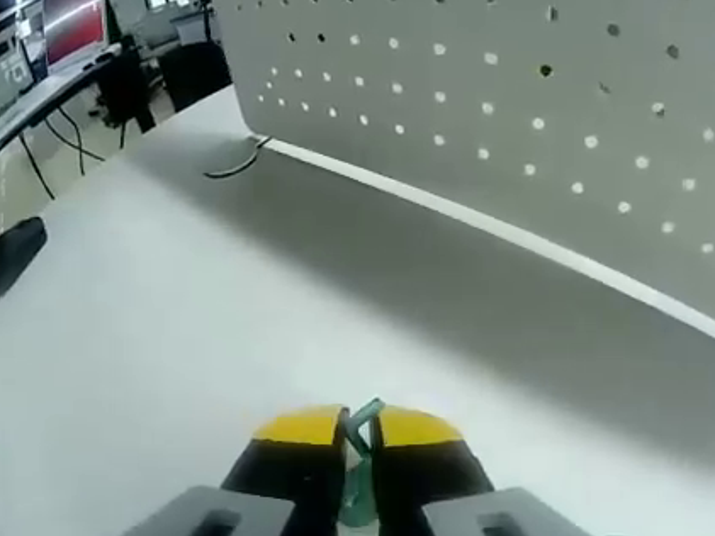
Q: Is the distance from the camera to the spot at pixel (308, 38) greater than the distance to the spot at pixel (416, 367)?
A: Yes
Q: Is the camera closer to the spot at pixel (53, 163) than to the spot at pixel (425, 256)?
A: No
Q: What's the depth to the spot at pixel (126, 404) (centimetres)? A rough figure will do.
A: Looking through the camera, the spot at pixel (126, 404) is about 15 centimetres away.
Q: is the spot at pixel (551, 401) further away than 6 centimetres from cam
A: Yes
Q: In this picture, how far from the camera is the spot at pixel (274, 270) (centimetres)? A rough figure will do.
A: The distance from the camera to the spot at pixel (274, 270) comes out to 20 centimetres.
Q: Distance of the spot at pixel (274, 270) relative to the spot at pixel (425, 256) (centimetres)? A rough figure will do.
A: The distance from the spot at pixel (425, 256) to the spot at pixel (274, 270) is 8 centimetres.
